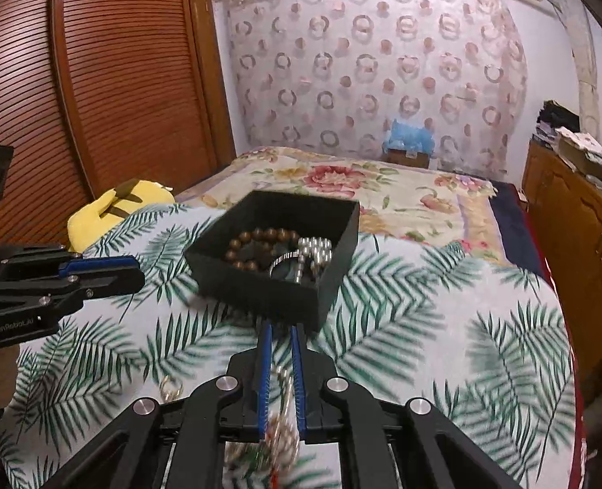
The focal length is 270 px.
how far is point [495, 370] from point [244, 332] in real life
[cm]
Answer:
Roughly 22 cm in a straight line.
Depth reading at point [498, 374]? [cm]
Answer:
I'd estimate 15 cm.
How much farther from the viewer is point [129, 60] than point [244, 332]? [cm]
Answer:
Point [129, 60] is 49 cm farther back.
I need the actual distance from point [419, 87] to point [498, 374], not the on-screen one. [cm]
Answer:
About 198 cm, straight-line.
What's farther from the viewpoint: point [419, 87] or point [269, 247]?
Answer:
Looks like point [419, 87].
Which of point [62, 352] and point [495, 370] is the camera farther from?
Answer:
Looks like point [62, 352].
